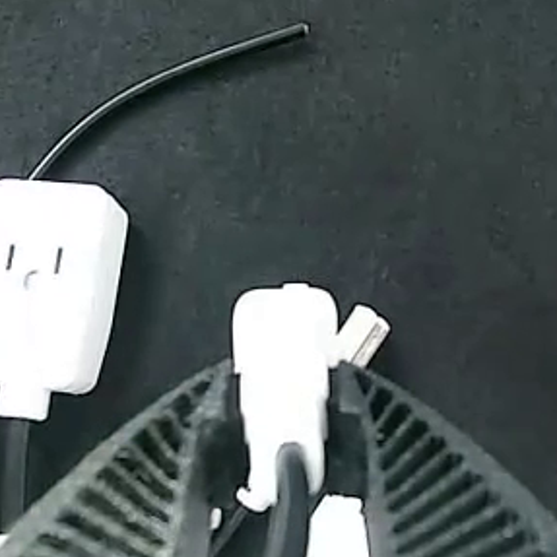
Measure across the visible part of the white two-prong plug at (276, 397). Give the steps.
Real size ~ 1.3 cm
Opposite edges: (239, 399), (327, 395)
Size in the image = sqrt((327 - 239)**2 + (399 - 395)**2) = 88 px
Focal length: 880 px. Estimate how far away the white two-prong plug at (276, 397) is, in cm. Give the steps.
Distance = focal length * real size / size in the image = 880 * 1.3 / 88 = 13.0 cm
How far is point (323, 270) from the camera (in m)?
0.223
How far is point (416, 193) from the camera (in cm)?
22.8
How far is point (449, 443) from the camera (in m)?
0.110
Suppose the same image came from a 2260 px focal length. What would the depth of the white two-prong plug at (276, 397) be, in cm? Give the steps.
Distance = focal length * real size / size in the image = 2260 * 1.3 / 88 = 33.4 cm
